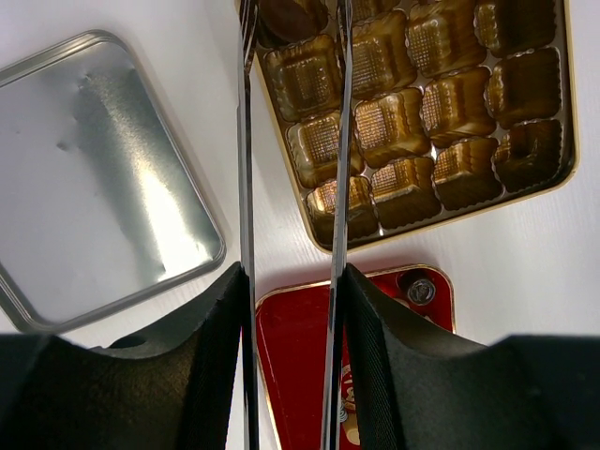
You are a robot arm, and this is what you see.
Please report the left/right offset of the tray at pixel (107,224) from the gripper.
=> left by 0.147 metres
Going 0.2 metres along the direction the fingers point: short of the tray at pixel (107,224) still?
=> no
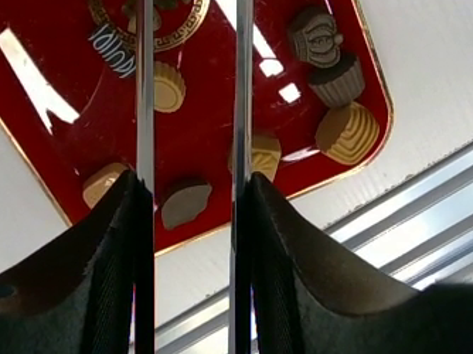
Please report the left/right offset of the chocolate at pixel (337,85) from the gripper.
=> right by 0.065 metres
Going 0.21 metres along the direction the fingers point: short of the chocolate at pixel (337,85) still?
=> no
